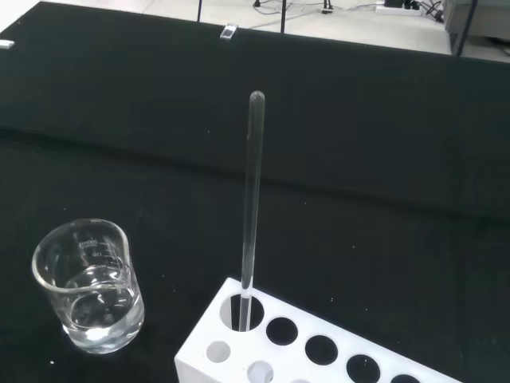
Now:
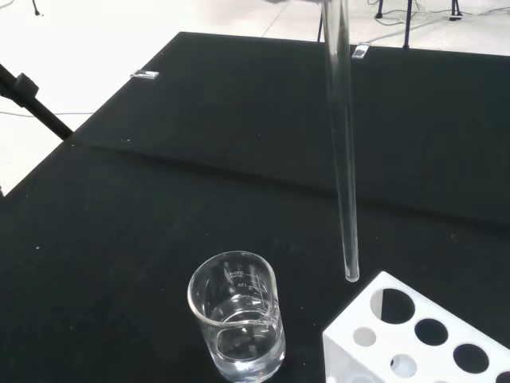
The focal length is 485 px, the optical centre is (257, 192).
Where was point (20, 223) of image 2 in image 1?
out of view
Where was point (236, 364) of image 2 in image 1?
[89, 332]
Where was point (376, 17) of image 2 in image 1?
[254, 6]
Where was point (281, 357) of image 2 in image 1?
[140, 323]
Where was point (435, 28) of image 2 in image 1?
[309, 19]
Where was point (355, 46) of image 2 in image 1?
[224, 27]
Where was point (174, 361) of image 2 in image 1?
[26, 338]
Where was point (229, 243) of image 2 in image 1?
[90, 218]
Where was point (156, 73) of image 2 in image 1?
[12, 43]
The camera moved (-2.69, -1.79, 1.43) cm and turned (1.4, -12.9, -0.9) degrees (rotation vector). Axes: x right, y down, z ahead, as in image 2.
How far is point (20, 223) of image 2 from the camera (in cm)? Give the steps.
In image 1: out of view, so can't triangulate
Depth by eye ≈ 58.7 cm
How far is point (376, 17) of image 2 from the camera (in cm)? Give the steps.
In image 1: (254, 6)
Lens distortion: small
Corrected for the turn = (254, 6) rotated by (-1.4, 12.9, 0.9) degrees = (367, 16)
Disparity in x = 367 − 376 = -9 px, too small to triangulate
Depth by eye ≈ 243.5 cm
